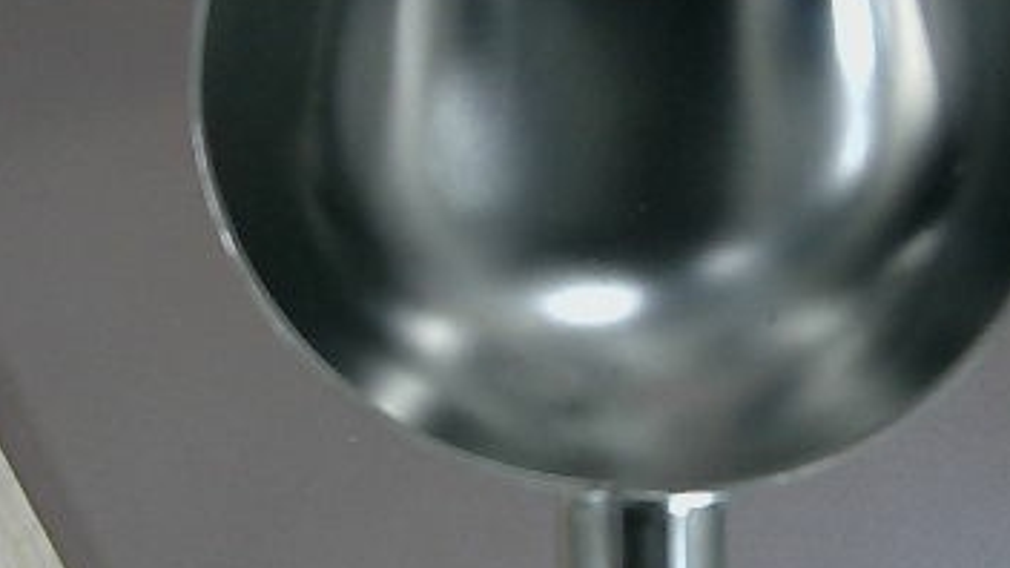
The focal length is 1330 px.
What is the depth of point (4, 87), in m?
0.330
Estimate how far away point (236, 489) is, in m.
0.364
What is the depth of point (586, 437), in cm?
12.3
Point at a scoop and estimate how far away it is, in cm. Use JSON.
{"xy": [635, 55], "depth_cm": 12.6}
